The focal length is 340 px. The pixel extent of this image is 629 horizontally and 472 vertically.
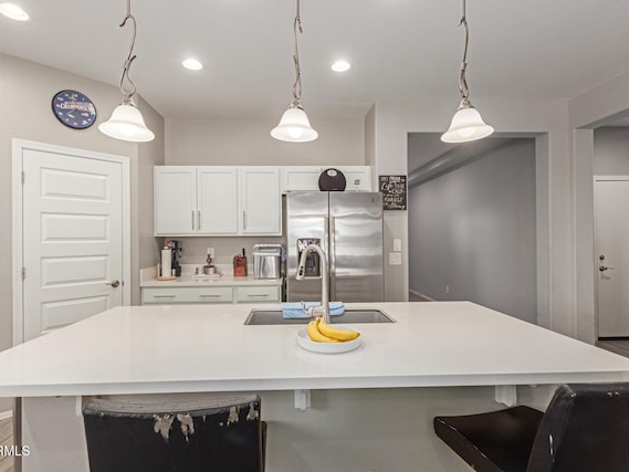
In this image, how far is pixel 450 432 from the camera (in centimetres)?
121

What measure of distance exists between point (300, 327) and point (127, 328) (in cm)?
80

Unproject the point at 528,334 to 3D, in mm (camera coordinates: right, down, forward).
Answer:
(926, 426, 1503)

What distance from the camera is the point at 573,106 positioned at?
356 centimetres

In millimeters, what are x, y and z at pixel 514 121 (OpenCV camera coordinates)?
(2066, -1190, 3591)

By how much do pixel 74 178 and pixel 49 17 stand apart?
4.02ft

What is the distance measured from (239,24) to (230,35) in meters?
0.15

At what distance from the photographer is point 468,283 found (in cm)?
575

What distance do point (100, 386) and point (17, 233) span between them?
231 cm

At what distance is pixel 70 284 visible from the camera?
2.85 metres

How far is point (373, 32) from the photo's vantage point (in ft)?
7.78

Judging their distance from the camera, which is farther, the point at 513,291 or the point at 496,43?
the point at 513,291

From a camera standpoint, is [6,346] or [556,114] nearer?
[6,346]

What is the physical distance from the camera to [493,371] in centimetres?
108

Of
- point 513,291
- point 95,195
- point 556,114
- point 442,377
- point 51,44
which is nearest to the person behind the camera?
point 442,377

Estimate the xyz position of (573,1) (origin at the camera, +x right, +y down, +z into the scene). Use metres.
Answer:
(1.55, -1.41, 2.10)

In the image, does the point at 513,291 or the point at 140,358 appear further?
the point at 513,291

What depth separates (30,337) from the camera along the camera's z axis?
2.60 m

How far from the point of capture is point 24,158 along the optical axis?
102 inches

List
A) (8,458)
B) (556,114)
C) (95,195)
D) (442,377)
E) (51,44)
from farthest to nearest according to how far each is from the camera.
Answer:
(556,114) → (95,195) → (51,44) → (8,458) → (442,377)

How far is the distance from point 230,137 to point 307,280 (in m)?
2.02

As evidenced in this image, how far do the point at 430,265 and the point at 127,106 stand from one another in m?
6.63

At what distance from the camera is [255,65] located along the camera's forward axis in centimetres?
280
